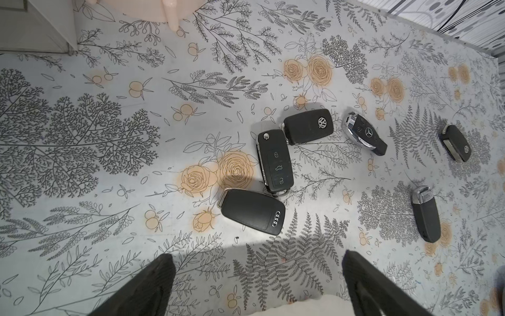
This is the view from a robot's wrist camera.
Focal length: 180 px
Wider than 1.6 centimeters? I mean the black car key at pixel x=306, y=126. Reply YES or NO.
Answer:
YES
Which sits further from the lens, the black car key at pixel x=306, y=126 or the black Audi key fob at pixel x=251, y=207?
Answer:
black car key
